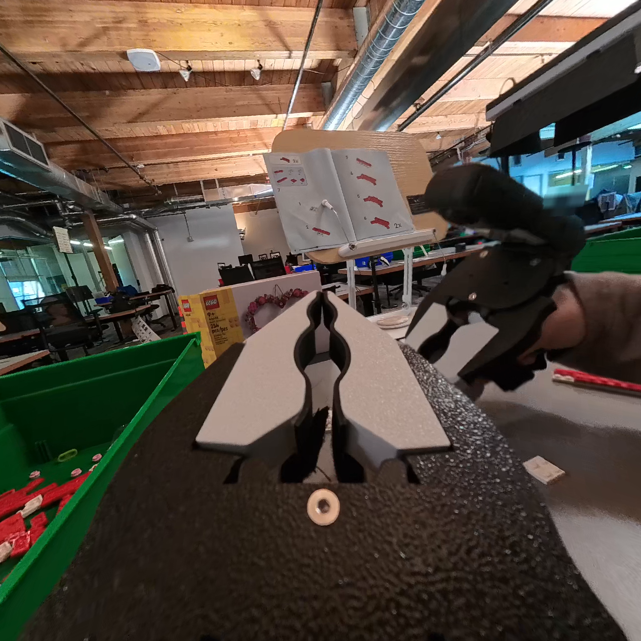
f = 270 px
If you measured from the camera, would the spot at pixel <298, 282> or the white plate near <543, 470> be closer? the white plate near <543, 470>
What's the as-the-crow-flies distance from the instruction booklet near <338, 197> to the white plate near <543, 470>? about 17.1 inches
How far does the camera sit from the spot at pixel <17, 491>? about 9.7 inches
